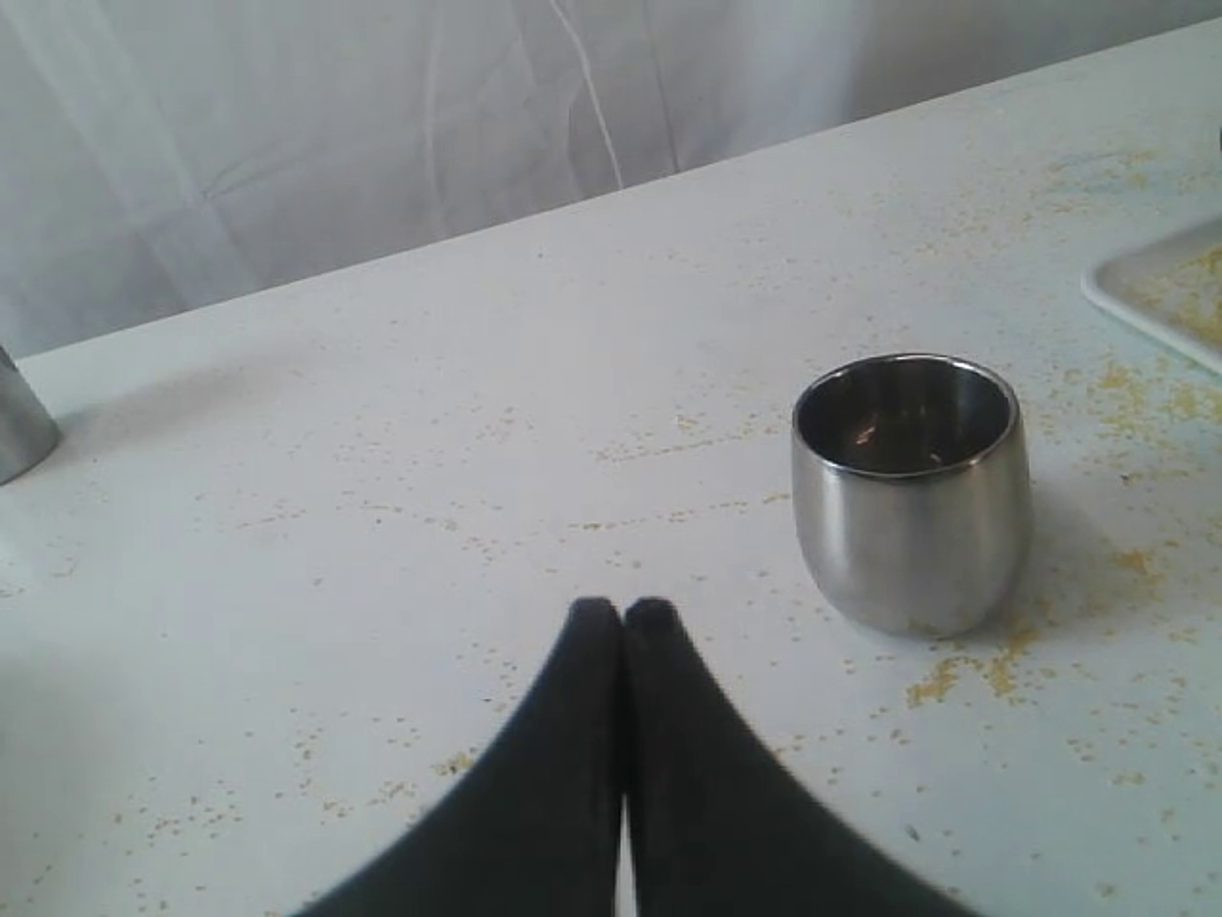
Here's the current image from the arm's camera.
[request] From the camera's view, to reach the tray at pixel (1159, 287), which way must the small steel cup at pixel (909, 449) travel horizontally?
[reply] Right
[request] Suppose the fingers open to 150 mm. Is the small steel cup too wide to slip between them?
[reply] No
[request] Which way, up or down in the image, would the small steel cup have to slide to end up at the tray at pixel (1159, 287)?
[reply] Up
